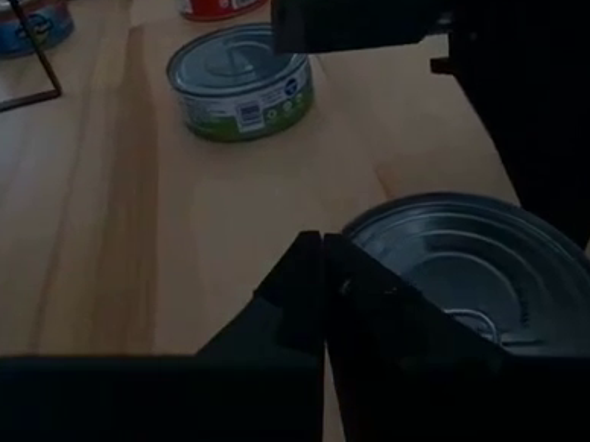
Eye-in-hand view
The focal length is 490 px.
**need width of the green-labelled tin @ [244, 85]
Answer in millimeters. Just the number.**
72

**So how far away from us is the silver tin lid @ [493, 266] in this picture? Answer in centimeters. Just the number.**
15.2

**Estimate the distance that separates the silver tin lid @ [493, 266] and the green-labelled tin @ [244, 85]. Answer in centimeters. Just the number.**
15.8

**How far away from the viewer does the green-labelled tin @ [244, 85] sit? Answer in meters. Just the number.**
0.261

